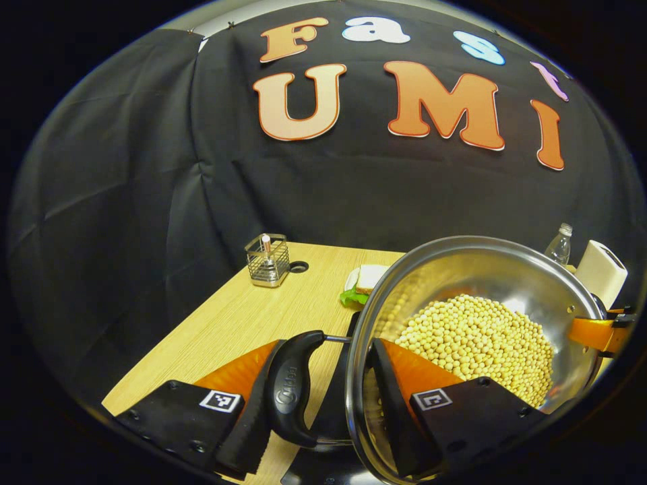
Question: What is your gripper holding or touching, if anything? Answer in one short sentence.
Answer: The gripper is holding the black handle of a metal pot.

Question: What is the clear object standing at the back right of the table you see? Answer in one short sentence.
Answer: It is a clear plastic bottle.

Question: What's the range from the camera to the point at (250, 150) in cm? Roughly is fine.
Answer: 60 cm.

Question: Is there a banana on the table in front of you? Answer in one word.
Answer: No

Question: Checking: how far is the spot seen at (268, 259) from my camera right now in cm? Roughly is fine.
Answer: 42 cm.

